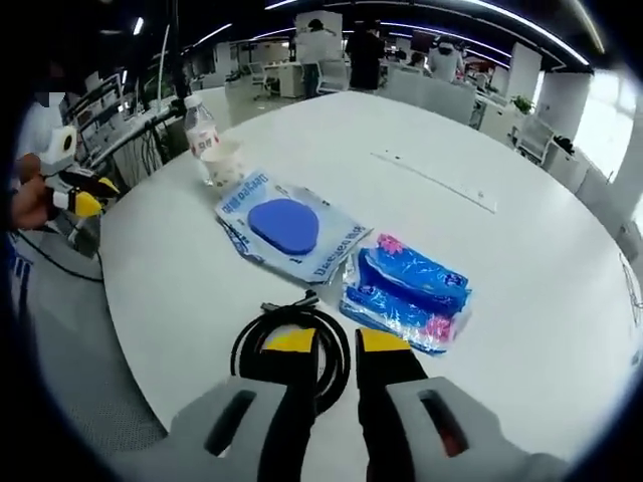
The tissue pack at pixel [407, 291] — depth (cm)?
About 20.2 cm.

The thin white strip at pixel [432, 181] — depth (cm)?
About 37.2 cm.

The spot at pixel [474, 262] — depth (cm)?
About 24.8 cm.

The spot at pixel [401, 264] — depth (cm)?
About 23.1 cm.

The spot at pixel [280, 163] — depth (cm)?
About 40.2 cm.

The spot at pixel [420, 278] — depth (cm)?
About 21.6 cm.

